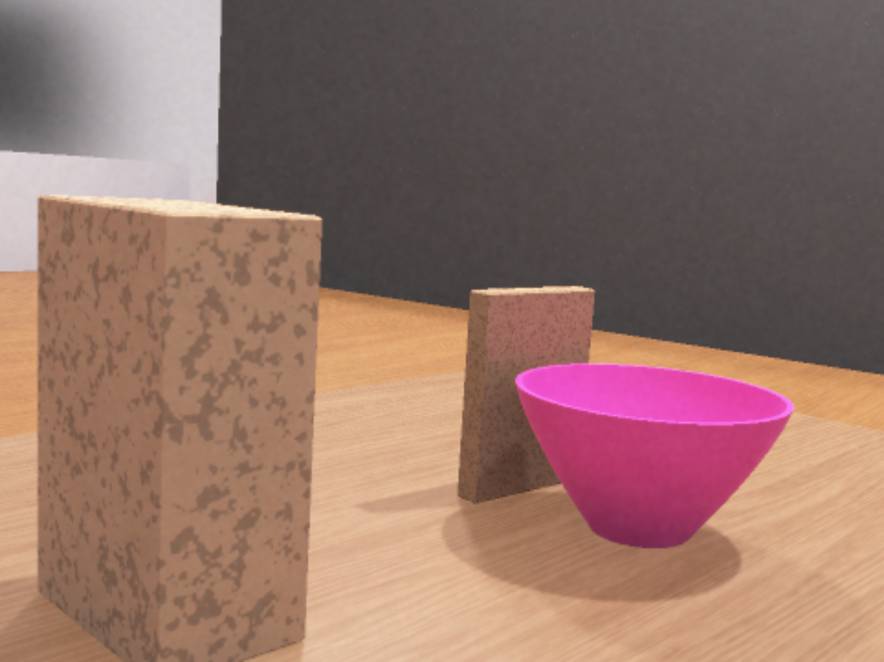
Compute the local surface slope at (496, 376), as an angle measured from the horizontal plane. About 90°
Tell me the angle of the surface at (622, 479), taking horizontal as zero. About 59°
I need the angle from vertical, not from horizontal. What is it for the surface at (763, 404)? About 20°
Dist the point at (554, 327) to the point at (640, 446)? About 9 centimeters
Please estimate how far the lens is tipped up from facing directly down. About 81°
